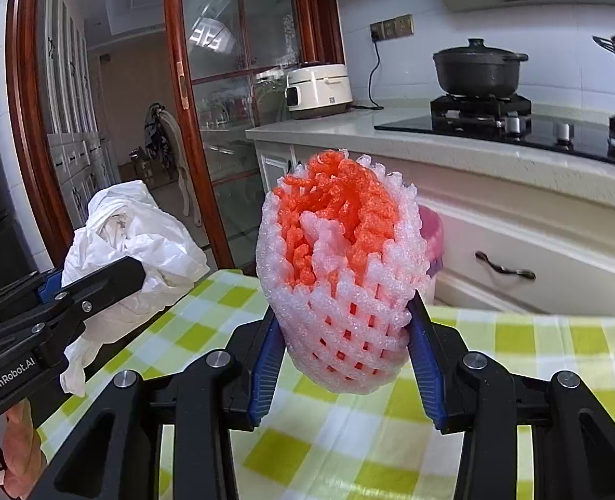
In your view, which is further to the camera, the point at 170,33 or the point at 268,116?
the point at 268,116

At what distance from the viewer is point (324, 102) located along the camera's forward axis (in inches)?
47.89

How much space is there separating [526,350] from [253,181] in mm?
1476

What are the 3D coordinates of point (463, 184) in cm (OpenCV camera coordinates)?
(27.5, -11.3, 51.1)

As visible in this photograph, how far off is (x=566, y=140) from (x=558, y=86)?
520 millimetres

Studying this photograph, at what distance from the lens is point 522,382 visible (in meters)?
0.070

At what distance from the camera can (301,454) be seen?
284mm

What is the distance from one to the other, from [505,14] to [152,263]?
1151mm

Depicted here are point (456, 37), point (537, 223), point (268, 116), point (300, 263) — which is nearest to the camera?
point (300, 263)

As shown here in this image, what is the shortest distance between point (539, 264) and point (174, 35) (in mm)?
1517

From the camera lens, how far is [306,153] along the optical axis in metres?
0.966

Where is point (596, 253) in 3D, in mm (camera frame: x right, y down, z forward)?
(420, 17, 328)

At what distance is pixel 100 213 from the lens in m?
0.153

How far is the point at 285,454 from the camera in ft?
0.941

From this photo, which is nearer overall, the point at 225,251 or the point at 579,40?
the point at 579,40

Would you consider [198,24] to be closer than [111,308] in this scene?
No

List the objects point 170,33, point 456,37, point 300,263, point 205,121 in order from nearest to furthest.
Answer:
point 300,263 → point 456,37 → point 170,33 → point 205,121

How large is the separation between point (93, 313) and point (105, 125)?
216.38 inches

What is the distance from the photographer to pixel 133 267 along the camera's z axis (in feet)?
0.478

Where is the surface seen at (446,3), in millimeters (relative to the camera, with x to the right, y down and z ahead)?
(442, -815, 753)

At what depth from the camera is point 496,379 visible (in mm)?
68

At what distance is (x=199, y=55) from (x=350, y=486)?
1.578 metres

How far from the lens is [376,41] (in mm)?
1198
